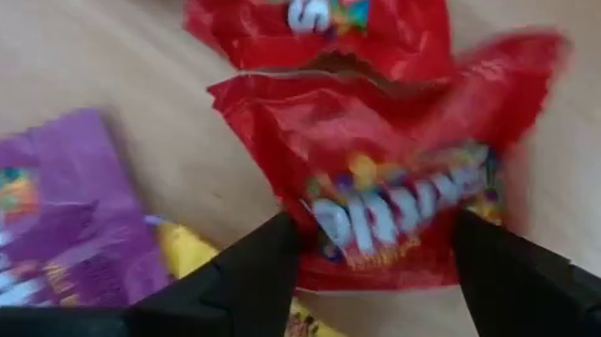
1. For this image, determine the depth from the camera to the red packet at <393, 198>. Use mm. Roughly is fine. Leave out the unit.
83
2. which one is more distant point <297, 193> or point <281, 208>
point <281, 208>
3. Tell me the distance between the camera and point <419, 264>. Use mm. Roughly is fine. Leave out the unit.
92
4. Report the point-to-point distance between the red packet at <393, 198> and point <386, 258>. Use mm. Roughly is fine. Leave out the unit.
14
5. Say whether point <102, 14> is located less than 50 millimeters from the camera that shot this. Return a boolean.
False
